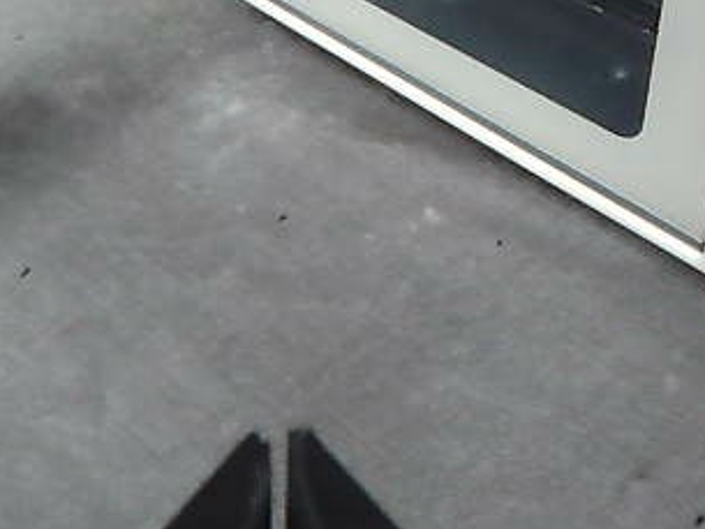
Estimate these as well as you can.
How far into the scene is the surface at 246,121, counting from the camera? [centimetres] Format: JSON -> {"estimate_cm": 52.3}
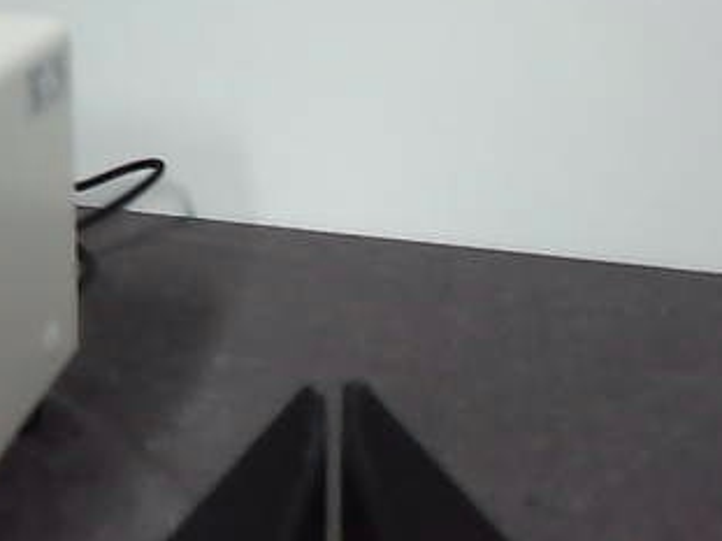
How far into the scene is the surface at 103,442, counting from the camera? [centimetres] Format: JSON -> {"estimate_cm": 52.5}
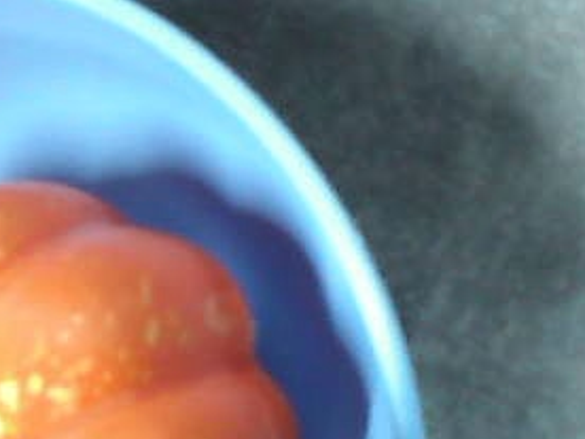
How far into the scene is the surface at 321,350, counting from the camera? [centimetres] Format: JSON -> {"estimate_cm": 14.9}
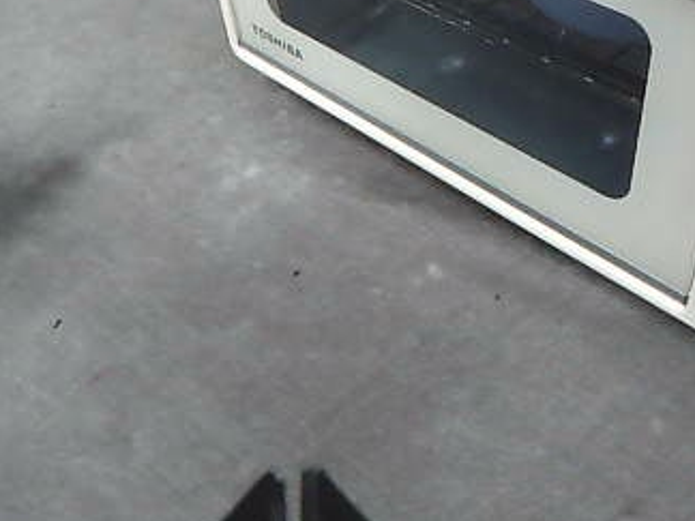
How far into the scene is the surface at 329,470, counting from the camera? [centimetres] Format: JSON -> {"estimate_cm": 40.9}
